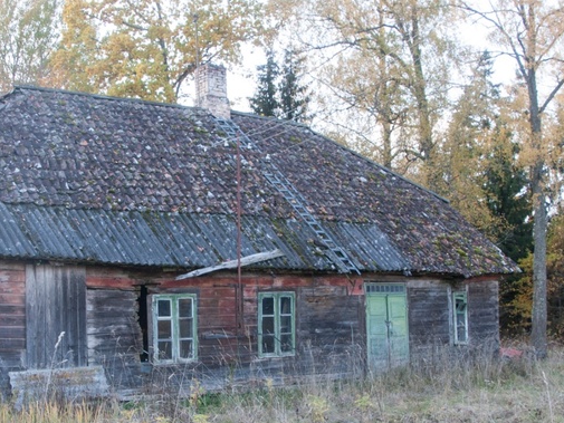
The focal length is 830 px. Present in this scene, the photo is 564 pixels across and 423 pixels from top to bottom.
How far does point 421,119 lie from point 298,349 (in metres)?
11.9

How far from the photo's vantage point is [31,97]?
52.2 ft

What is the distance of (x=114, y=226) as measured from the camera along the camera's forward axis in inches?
528

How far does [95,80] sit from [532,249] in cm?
1609

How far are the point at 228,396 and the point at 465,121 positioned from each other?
1439 centimetres

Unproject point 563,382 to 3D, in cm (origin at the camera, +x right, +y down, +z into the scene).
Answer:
(444, 271, 1323)

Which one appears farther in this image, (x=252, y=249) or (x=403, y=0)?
(x=403, y=0)

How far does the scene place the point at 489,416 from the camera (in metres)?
9.31

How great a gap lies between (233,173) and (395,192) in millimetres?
4584

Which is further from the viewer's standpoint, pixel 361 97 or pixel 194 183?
pixel 361 97

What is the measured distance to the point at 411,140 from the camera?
1048 inches

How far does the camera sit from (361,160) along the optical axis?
20.3m

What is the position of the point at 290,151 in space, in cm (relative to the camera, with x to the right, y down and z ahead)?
(20, -137, 1891)

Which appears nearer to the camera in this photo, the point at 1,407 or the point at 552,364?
the point at 1,407

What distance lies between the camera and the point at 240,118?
19.4 metres

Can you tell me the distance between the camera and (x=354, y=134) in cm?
2575

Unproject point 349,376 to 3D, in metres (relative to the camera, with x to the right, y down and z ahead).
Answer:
(1.23, 3.03, 15.09)

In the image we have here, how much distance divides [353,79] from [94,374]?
1551 centimetres

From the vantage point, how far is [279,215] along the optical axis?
52.2ft

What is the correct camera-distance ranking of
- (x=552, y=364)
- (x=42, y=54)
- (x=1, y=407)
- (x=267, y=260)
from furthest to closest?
(x=42, y=54), (x=552, y=364), (x=267, y=260), (x=1, y=407)

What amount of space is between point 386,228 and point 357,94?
8.91m

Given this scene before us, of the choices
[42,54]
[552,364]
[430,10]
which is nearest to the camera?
[552,364]

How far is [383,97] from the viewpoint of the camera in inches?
1000
